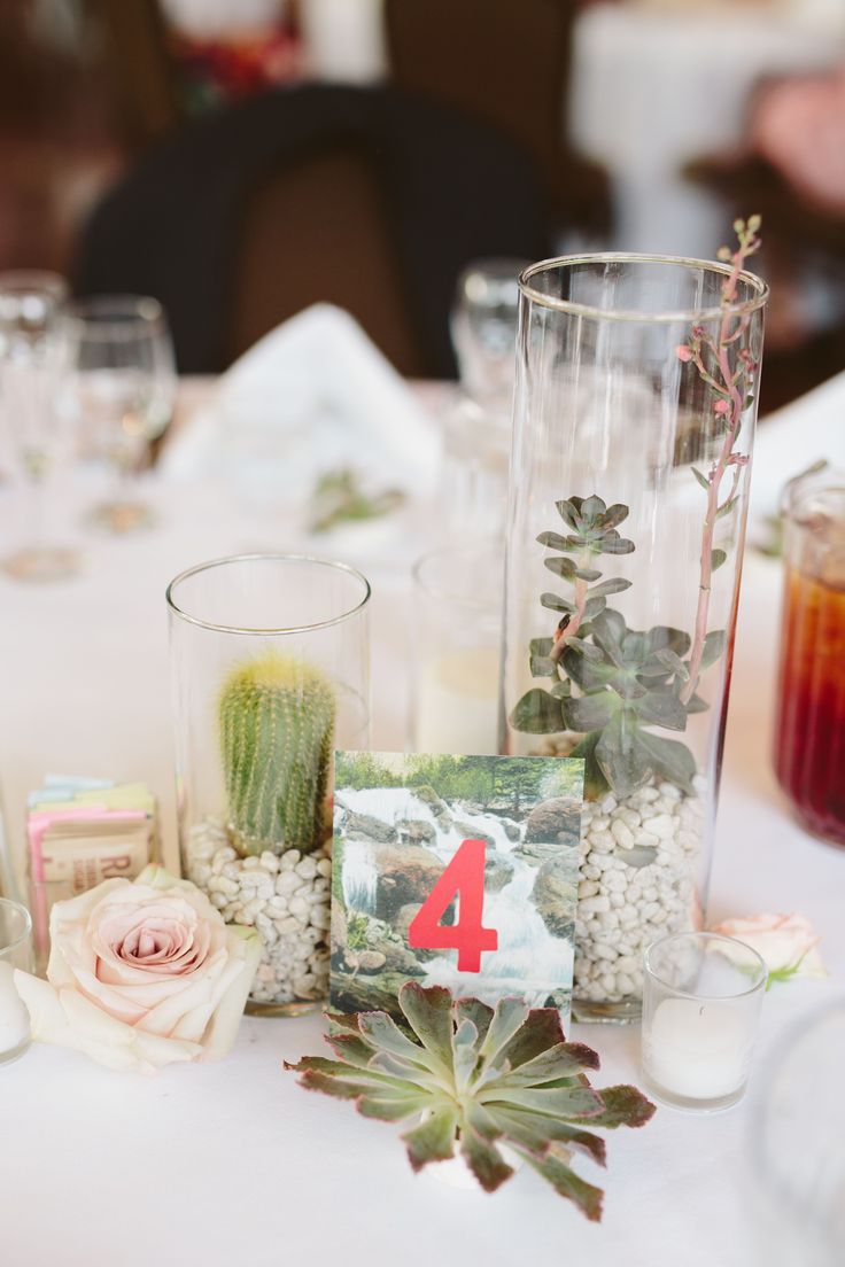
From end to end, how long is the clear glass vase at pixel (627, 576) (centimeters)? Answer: Measured along its longest side, the clear glass vase at pixel (627, 576) is about 32.4 centimetres.
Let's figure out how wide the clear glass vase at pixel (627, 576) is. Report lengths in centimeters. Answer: The physical width of the clear glass vase at pixel (627, 576) comes out to 9.8 centimetres.
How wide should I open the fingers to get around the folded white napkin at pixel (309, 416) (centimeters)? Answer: From the image, the width of the folded white napkin at pixel (309, 416) is estimated at 18.9 centimetres.
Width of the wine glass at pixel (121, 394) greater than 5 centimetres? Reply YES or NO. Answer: YES
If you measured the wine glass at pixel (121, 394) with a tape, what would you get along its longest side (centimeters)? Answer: Based on the photo, the length of the wine glass at pixel (121, 394) is estimated at 17.1 centimetres.
